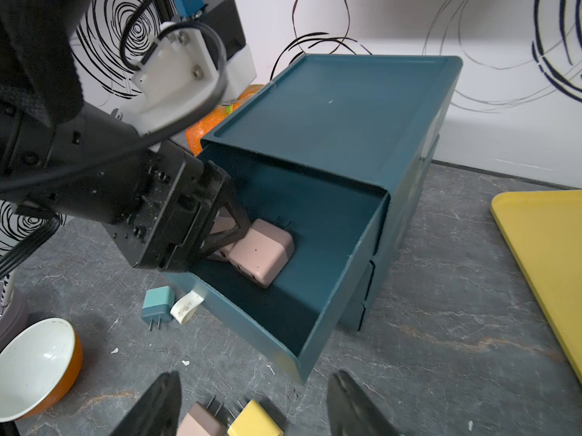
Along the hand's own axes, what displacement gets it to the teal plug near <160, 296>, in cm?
left: 14.4; down: 17.2; forward: 25.7
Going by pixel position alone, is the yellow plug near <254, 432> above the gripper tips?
No
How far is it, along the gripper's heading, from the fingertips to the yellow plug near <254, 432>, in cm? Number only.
9.5
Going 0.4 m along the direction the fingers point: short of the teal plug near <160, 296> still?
No
